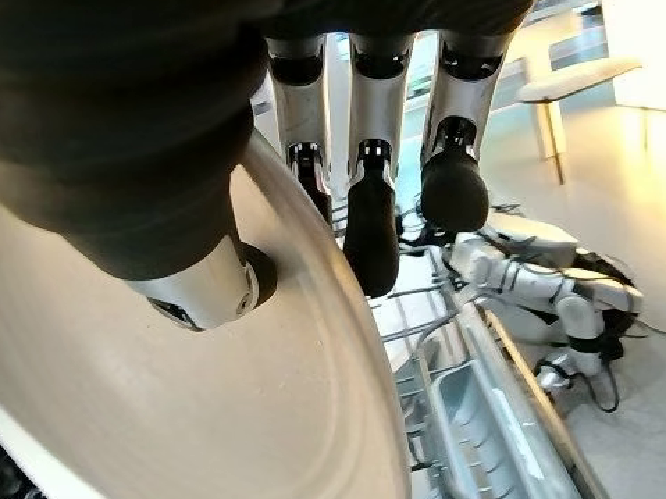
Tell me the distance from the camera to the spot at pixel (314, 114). 13.6 cm
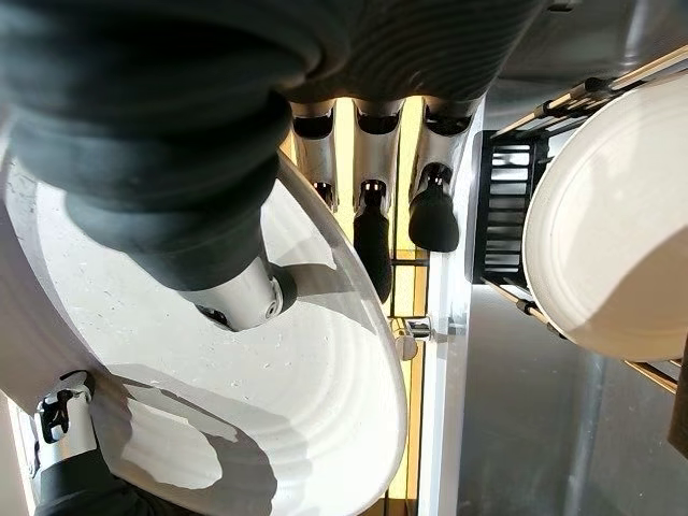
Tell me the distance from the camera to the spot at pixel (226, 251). 6.6 cm
